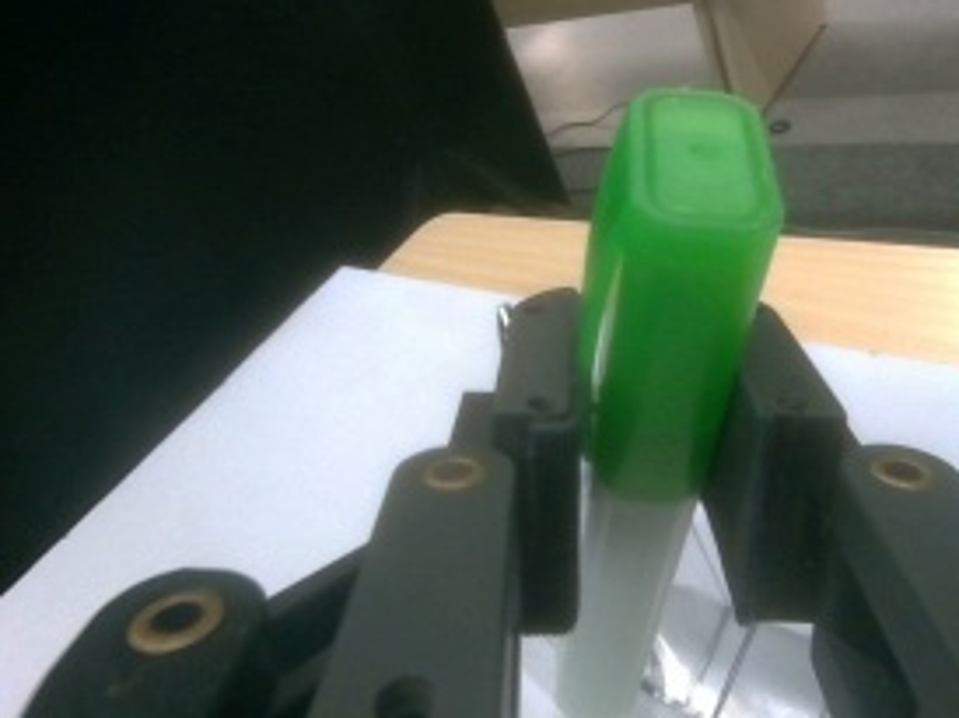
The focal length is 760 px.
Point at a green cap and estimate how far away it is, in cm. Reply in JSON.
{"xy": [687, 225], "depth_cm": 7.1}
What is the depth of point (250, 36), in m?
1.22
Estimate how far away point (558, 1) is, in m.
1.86
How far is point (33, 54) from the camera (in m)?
1.00
